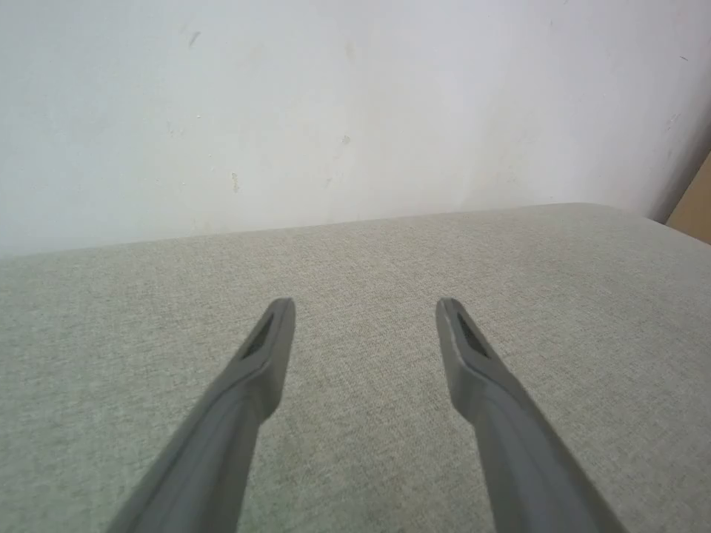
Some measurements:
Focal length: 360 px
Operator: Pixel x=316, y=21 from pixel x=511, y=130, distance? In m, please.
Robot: 0.33
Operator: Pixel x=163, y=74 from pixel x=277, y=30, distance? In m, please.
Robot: 0.11
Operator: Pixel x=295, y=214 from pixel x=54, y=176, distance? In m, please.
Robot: 0.22
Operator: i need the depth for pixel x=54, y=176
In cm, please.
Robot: 32
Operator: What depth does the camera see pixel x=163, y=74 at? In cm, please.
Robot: 31
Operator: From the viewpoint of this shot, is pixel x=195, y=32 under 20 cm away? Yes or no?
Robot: no
